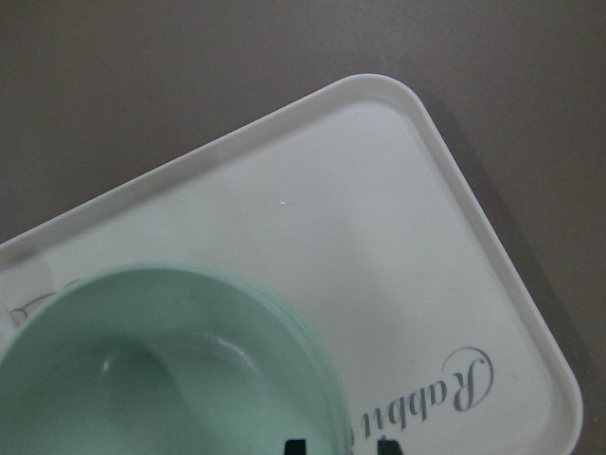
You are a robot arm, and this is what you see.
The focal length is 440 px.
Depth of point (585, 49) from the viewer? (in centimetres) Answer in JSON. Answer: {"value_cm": 24.5}
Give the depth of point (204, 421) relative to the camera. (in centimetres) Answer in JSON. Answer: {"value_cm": 21.1}
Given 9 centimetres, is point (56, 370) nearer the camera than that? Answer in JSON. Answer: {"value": false}
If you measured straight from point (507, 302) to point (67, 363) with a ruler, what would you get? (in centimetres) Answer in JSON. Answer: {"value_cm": 21.2}
